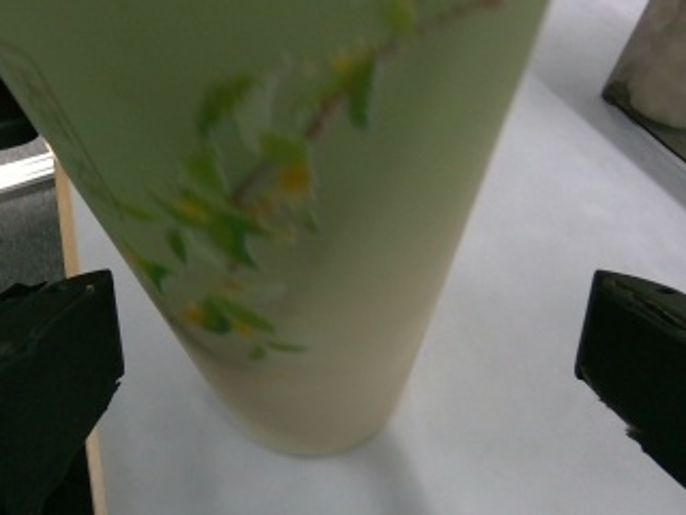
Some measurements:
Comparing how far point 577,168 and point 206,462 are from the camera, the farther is point 577,168.
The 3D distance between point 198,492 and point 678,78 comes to 11.3 in.
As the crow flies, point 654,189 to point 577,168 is 1.4 in.
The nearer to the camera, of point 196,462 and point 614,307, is point 614,307.
